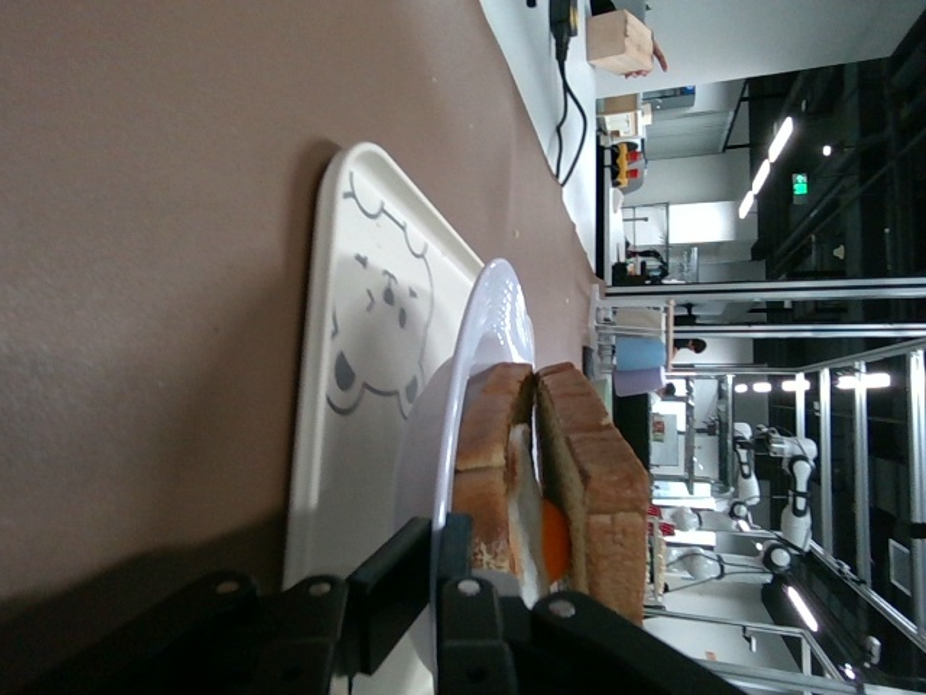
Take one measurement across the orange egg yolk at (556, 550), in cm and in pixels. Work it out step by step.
Real span ≈ 2.6 cm
Edge pixels: (556, 506), (556, 581)
Apparent span = 581 - 506 = 75 px
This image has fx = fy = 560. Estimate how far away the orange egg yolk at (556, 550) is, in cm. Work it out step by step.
Distance from the camera = focal length × real span / apparent span = 560 × 2.6 / 75 = 19.4 cm
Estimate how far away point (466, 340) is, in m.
0.192
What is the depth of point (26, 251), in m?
0.116
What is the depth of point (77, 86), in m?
0.126
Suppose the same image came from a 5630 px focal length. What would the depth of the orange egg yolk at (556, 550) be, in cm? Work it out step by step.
Distance from the camera = focal length × real span / apparent span = 5630 × 2.6 / 75 = 195.2 cm
